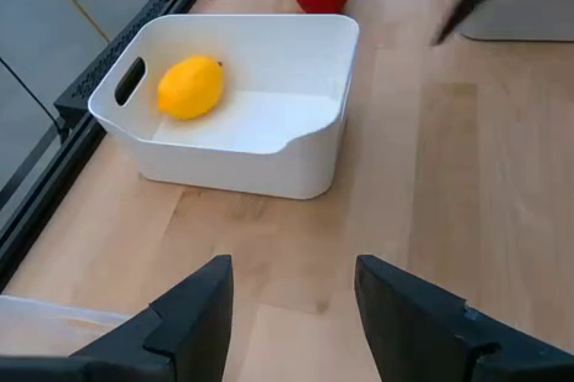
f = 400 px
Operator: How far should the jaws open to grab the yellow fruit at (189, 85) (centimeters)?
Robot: 6.4 cm
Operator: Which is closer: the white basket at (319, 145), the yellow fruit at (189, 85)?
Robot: The white basket
